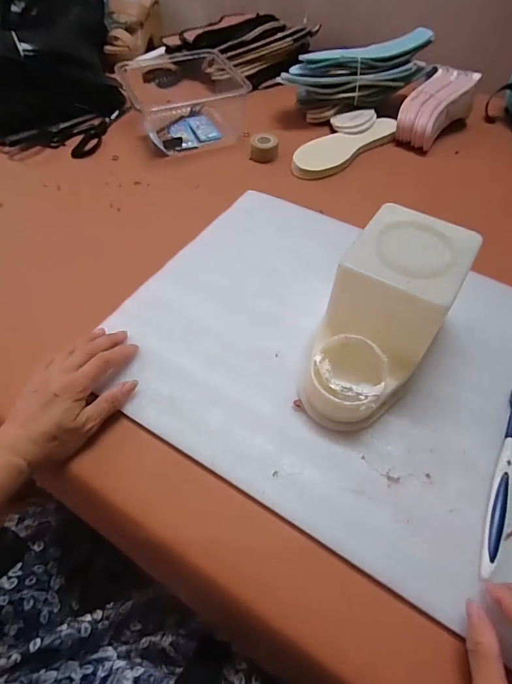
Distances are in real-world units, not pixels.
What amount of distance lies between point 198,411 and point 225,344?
0.09 metres

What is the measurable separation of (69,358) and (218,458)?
6.65 inches

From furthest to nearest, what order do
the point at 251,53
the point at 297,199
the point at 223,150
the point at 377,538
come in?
the point at 251,53 > the point at 223,150 > the point at 297,199 > the point at 377,538

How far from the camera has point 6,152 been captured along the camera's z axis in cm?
67.1

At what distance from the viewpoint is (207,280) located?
47.5cm

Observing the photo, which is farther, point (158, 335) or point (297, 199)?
point (297, 199)

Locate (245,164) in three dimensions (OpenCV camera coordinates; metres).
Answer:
(-0.017, -0.291, 0.637)

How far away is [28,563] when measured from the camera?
43.8cm

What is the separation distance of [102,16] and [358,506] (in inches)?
51.27

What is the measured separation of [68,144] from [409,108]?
23.06 inches

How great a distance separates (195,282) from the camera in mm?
471

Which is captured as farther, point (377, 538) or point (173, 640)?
point (173, 640)

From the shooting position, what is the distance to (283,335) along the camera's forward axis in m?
0.42

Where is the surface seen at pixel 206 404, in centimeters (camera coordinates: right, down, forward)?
(-4.8, 6.1, 38.2)

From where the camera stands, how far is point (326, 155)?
628 millimetres

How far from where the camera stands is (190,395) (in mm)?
387

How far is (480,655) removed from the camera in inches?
9.81

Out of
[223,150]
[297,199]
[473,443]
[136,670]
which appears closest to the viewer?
[473,443]

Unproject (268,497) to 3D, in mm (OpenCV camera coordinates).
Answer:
(11, 129, 324)

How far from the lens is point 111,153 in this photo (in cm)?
66.6

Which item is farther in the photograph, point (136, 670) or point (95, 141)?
point (95, 141)

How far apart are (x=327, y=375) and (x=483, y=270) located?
281 millimetres

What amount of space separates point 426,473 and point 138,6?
1225 mm
